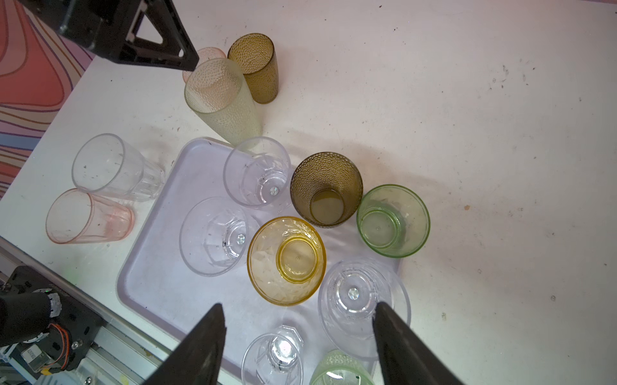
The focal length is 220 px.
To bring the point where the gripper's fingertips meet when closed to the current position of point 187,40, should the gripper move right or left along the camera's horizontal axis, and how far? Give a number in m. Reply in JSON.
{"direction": "left", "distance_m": 0.096}

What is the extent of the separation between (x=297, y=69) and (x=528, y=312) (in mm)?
462

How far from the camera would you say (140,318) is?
1.061 feet

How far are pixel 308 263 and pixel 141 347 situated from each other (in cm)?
26.8

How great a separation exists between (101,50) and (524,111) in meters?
0.493

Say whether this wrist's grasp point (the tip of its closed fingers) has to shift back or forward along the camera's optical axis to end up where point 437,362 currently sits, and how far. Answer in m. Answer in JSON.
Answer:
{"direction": "back", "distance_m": 0.032}

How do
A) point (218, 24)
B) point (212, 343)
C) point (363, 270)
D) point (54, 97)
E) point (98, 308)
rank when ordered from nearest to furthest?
point (212, 343)
point (363, 270)
point (98, 308)
point (218, 24)
point (54, 97)

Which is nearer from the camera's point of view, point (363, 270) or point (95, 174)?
point (363, 270)

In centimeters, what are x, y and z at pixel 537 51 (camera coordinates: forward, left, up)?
(33.8, -37.7, 20.5)

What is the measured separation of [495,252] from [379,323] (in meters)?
0.291

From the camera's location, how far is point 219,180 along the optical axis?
0.360 m

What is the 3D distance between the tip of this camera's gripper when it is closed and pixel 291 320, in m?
0.226

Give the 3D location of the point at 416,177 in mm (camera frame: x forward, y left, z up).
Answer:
(316, -177, 20)

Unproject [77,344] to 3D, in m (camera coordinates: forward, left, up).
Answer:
(0.312, 0.315, -0.207)

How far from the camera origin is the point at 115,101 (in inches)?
17.79

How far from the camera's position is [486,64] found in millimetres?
345

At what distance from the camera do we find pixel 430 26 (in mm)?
380

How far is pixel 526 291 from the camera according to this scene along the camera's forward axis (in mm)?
260

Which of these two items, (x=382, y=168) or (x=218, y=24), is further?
(x=218, y=24)

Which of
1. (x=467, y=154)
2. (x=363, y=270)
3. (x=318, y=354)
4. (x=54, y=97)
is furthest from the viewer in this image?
(x=54, y=97)

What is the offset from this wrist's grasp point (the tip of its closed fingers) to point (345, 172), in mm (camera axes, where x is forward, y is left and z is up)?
(161, -60, 72)

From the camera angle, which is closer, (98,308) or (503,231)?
(503,231)

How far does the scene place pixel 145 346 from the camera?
313mm

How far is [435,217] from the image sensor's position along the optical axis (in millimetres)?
298

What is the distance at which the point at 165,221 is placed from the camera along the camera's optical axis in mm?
358

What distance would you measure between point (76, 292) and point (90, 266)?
0.041m

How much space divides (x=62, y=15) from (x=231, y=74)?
19.7 centimetres
